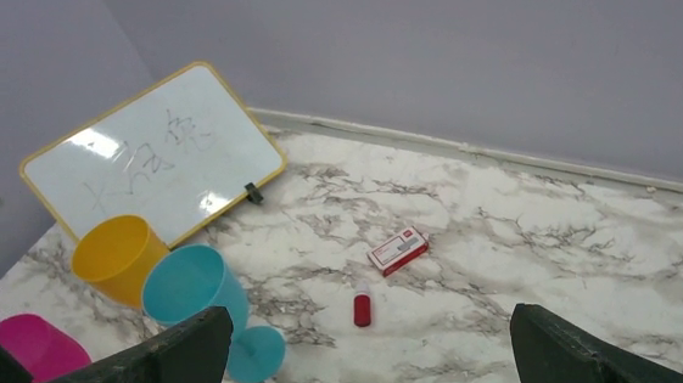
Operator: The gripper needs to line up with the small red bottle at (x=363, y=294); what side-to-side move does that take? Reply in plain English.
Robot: The left/right displacement of the small red bottle at (x=363, y=294) relative to the tool tip is 24 mm left.
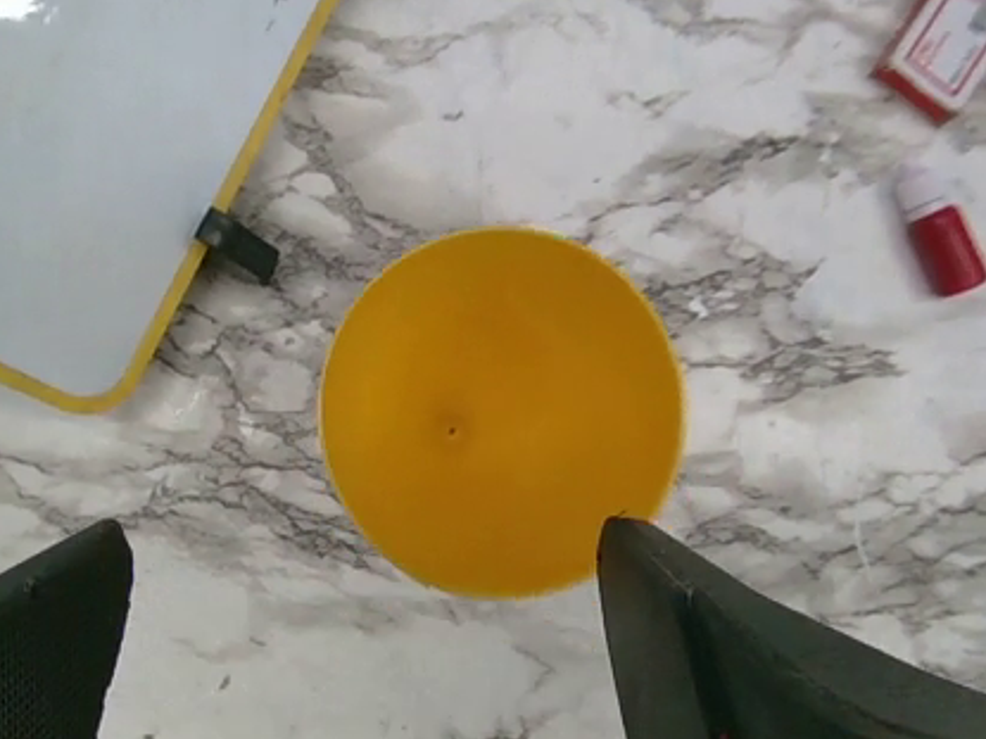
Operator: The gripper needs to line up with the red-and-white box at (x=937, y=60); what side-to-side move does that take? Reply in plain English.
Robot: The left/right displacement of the red-and-white box at (x=937, y=60) relative to the tool tip is 226 mm right.
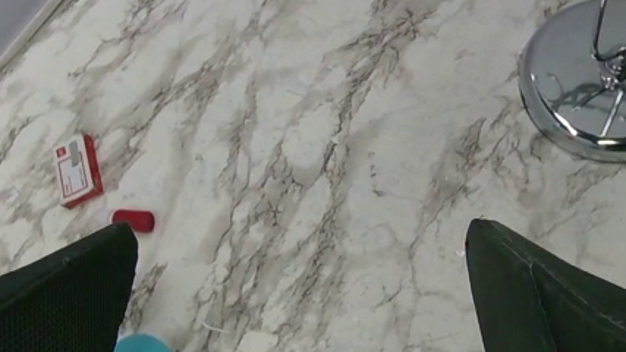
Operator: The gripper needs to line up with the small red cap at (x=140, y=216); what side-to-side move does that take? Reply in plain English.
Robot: The left/right displacement of the small red cap at (x=140, y=216) relative to the tool tip is 163 mm left.
